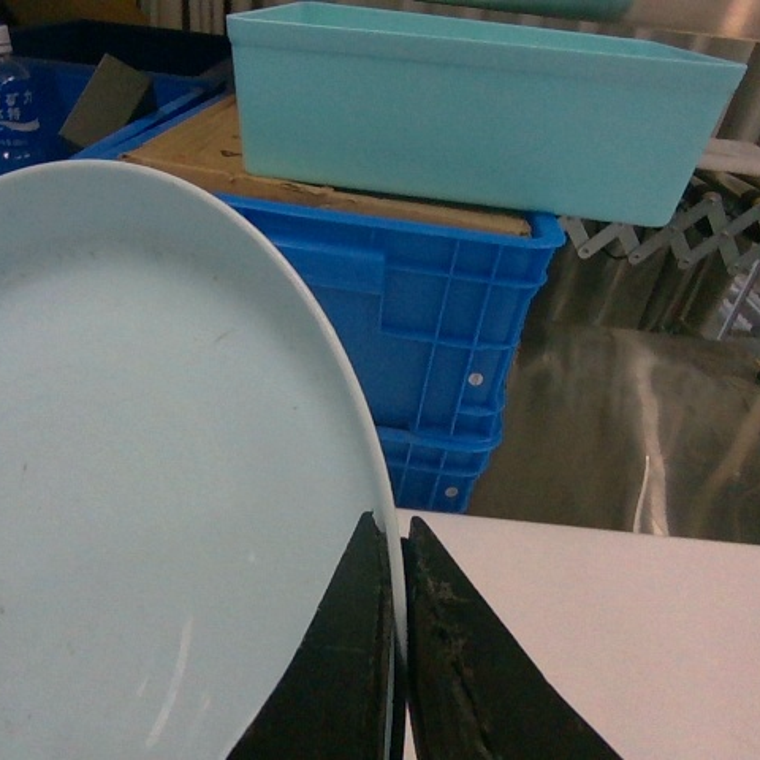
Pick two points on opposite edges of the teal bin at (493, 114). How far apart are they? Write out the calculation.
Actual size: about 31.0 cm
Endpoints: (236, 83), (706, 140)
Size in the image = sqrt((706 - 236)^2 + (140 - 83)^2) = 473 px
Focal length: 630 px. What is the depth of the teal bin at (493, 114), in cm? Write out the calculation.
Distance = focal length * actual size / size in the image = 630 * 31.0 / 473 = 41.3 cm
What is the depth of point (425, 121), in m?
0.417
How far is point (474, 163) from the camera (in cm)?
42.9
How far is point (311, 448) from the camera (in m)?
0.115
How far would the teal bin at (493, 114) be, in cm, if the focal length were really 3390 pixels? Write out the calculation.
Distance = focal length * actual size / size in the image = 3390 * 31.0 / 473 = 222.2 cm
